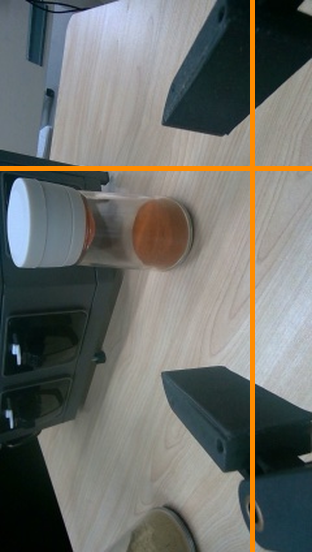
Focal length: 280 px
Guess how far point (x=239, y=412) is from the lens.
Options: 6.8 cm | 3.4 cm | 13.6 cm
6.8 cm
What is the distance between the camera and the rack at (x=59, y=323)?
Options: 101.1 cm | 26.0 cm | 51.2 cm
26.0 cm
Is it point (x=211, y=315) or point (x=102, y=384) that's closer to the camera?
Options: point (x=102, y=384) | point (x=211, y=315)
point (x=211, y=315)
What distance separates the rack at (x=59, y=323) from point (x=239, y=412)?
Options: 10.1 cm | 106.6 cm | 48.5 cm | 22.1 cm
22.1 cm
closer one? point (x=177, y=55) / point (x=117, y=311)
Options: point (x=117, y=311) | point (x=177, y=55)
point (x=177, y=55)
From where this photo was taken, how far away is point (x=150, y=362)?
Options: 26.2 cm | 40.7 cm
26.2 cm
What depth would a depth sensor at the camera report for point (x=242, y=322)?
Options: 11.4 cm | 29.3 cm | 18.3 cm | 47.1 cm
18.3 cm
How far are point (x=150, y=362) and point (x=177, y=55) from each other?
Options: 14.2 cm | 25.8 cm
25.8 cm
